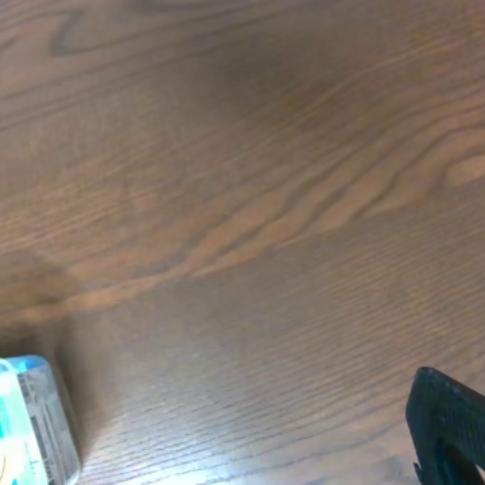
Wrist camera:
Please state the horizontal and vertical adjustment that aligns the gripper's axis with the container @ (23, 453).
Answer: Move 12.6 cm left and 20.7 cm down.
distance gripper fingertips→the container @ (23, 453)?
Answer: 28.8 cm in a straight line.
